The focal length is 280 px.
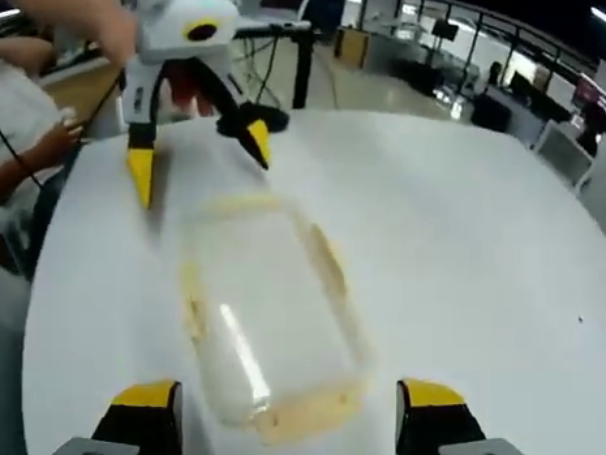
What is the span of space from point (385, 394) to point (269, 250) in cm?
14.4

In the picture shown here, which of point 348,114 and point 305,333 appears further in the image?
point 348,114

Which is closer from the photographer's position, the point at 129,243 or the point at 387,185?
the point at 129,243

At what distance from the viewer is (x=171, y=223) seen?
23.4 centimetres

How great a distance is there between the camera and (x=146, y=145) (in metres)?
0.19

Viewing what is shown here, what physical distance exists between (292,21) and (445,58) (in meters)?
4.50

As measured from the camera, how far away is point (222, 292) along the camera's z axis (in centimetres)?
19.4

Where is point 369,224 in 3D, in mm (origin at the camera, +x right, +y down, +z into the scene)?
(66, -3, 269)

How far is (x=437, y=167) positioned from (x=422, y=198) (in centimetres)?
11.1

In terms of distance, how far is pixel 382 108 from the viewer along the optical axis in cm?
276.3

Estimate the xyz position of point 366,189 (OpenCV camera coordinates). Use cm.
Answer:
(7.4, -4.4, 31.1)

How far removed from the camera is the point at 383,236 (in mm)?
261

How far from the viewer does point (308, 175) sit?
314 millimetres

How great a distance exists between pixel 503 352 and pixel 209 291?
0.866 ft

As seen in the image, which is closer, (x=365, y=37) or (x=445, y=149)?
(x=445, y=149)

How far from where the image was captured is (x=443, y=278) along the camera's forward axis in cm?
23.5

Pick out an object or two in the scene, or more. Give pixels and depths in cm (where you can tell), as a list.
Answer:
- round white table (490, 260): 26.5 cm
- clear plastic food container (262, 310)

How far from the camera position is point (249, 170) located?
1.005ft
